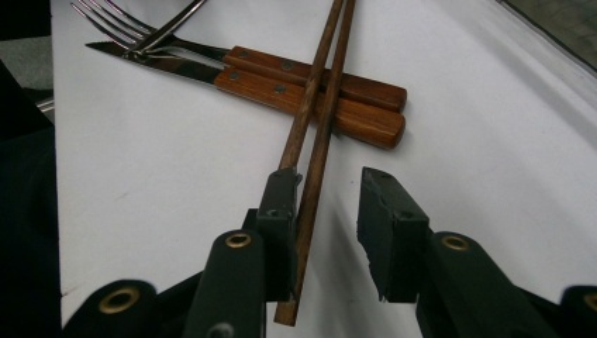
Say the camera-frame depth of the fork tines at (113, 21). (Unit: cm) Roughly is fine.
19 cm
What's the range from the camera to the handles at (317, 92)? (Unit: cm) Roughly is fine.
14 cm
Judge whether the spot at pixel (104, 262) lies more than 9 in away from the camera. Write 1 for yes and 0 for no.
0
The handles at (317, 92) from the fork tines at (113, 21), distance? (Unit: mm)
146 mm
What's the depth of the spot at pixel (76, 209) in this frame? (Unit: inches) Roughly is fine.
6 in
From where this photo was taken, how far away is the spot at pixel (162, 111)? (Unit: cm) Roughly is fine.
17 cm
